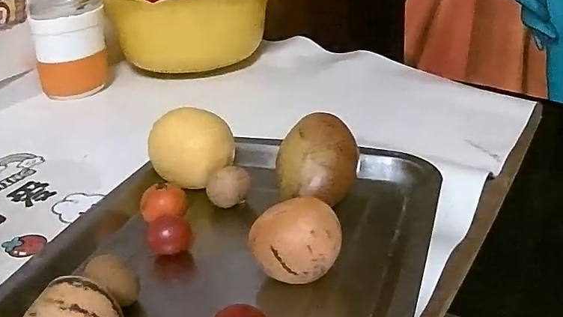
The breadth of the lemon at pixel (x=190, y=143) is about 6 cm.
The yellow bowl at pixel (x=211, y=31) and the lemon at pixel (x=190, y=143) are 25 cm apart.
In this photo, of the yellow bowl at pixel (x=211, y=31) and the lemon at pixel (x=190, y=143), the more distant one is the yellow bowl.
